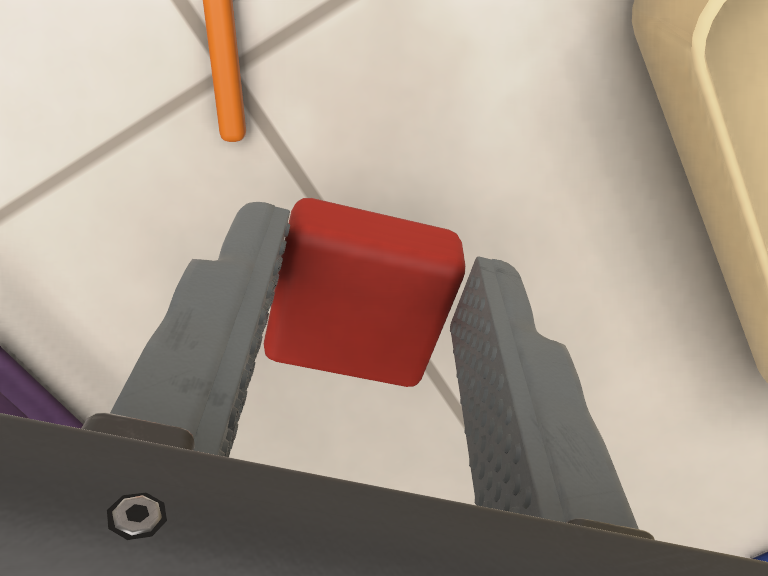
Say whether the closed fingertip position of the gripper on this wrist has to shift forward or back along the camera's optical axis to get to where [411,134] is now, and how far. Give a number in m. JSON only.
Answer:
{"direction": "forward", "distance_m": 0.063}

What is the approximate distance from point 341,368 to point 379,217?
1.57 inches

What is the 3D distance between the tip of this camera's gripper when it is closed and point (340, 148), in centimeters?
7.8

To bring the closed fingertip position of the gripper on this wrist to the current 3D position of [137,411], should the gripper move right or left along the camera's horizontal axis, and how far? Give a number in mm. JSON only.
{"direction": "left", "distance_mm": 28}

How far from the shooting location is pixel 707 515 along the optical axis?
12.06 inches

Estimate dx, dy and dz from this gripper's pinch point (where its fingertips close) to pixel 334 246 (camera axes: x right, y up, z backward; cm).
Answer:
(-0.9, 0.5, 0.5)

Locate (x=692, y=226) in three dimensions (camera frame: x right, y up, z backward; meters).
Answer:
(0.107, 0.021, -0.233)

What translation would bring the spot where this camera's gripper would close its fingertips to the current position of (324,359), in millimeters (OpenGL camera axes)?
(-13, -22, -15)

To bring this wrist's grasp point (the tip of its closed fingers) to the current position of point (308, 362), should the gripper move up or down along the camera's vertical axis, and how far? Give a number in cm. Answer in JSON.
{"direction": "down", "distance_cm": 2.3}

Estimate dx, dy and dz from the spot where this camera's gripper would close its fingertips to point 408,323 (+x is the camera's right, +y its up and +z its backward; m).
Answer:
(0.008, -0.013, -0.008)

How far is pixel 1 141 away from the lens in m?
0.217

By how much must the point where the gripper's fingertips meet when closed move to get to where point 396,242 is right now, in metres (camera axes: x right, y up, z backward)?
(0.005, 0.006, 0.001)

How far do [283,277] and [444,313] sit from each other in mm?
39

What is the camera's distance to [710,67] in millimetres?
202

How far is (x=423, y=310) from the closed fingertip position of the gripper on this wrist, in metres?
0.016

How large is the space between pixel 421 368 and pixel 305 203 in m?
0.051

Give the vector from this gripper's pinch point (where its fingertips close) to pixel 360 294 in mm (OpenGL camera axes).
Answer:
(-3, -6, -3)

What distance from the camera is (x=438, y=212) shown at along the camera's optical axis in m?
0.230

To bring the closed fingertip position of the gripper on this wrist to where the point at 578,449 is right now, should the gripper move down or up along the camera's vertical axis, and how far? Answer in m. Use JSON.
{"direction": "down", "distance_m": 0.028}

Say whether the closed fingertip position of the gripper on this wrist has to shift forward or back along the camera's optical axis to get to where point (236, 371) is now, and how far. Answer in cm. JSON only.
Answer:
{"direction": "back", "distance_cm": 5.7}
